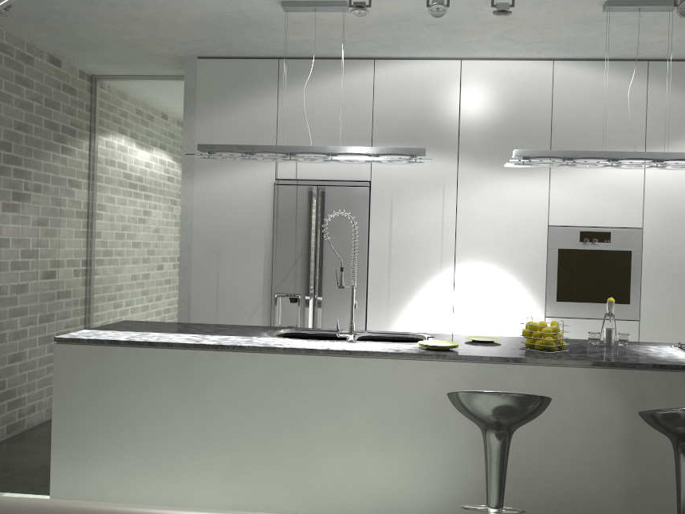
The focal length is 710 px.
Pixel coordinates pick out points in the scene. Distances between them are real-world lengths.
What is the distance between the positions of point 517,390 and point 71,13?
3.71 metres

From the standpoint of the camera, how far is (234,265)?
5.67 metres

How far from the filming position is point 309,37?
200 inches

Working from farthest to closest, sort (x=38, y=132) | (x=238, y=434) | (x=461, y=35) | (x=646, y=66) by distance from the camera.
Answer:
(x=38, y=132) > (x=646, y=66) > (x=461, y=35) > (x=238, y=434)

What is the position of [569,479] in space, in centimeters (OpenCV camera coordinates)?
(114, 111, 353)

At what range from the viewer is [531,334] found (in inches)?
152

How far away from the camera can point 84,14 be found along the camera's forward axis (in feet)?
15.6

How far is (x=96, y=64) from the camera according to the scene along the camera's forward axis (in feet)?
19.9

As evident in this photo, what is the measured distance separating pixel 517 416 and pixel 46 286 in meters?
4.28

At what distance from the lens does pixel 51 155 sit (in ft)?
19.2

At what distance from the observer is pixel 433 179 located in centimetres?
547

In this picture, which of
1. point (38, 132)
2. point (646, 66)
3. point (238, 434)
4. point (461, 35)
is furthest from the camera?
point (38, 132)

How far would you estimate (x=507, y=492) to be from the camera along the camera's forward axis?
3564mm

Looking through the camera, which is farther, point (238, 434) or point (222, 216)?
point (222, 216)

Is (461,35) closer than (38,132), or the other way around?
(461,35)

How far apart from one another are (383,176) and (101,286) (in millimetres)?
2829

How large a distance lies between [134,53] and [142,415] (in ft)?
10.3

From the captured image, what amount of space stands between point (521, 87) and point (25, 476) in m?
4.39

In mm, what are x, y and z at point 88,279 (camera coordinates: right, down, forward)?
(-2315, 207, 6499)

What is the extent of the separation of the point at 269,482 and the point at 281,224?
2.36 m

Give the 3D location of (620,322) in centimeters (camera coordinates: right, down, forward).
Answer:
(211, 50, 532)

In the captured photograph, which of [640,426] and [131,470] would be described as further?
[131,470]

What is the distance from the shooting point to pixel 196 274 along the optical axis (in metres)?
5.71
